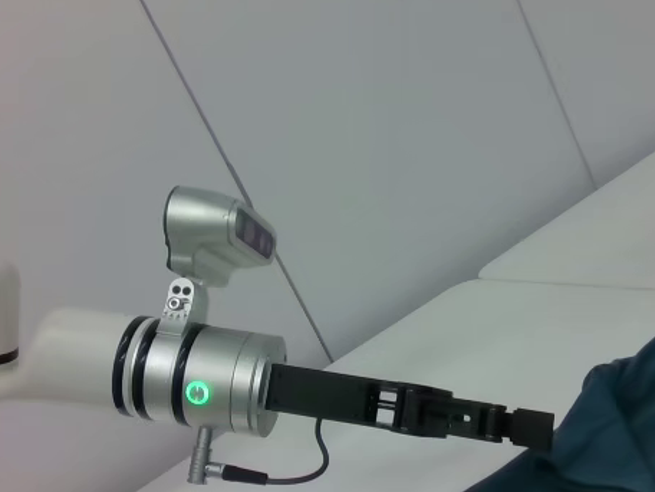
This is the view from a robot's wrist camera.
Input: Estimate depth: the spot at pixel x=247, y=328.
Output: Approximately 0.921 meters.
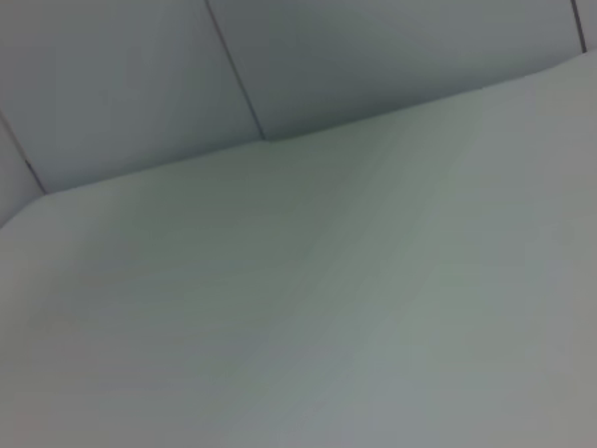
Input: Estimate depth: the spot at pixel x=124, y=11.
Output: Approximately 0.994 meters.
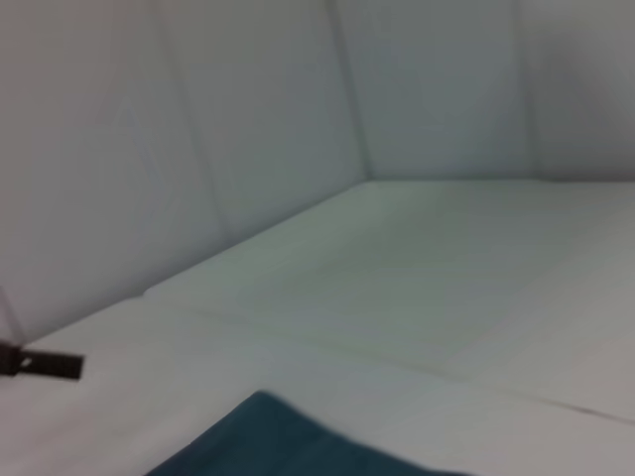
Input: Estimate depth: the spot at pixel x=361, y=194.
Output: Approximately 1.234 meters.
